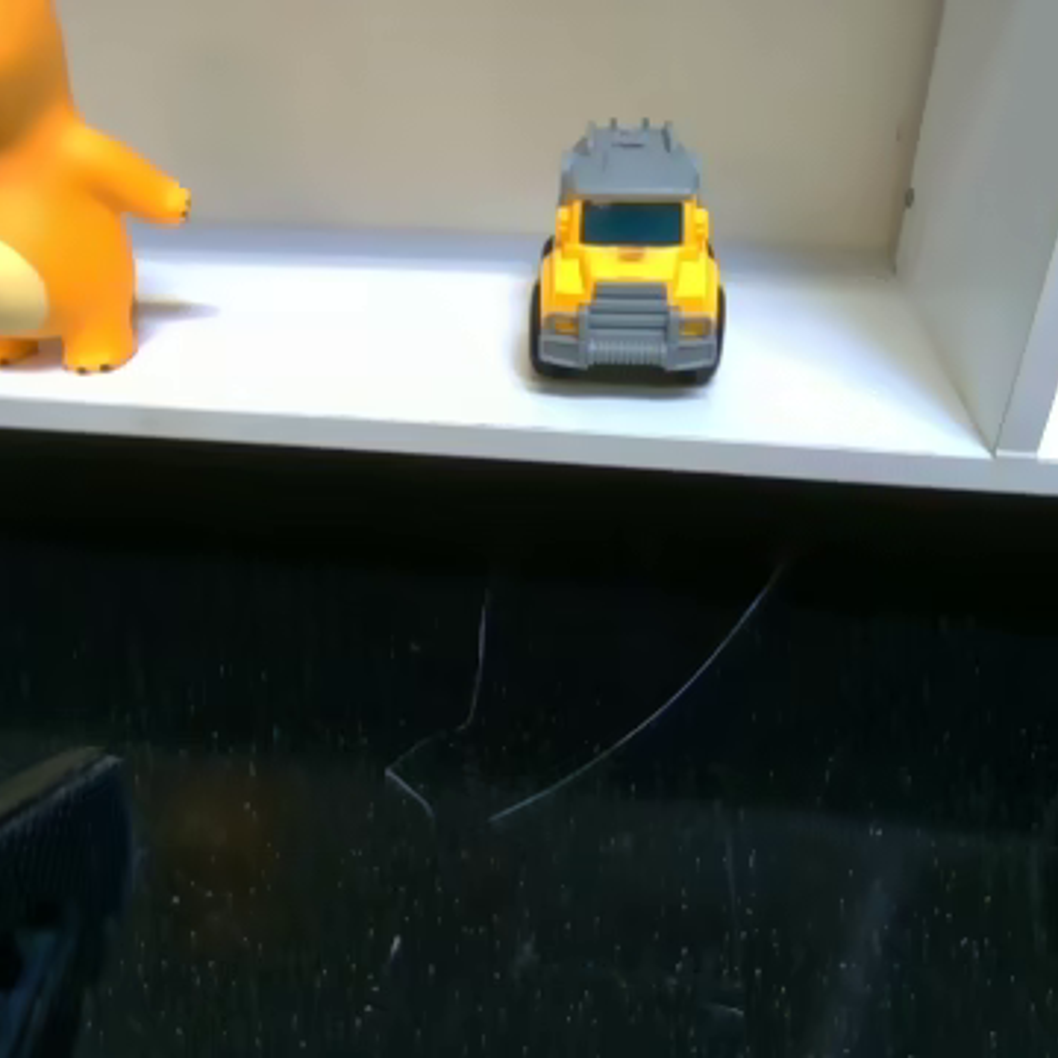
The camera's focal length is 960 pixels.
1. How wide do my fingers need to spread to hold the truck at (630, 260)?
5.3 cm
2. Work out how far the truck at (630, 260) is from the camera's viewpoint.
29.1 cm
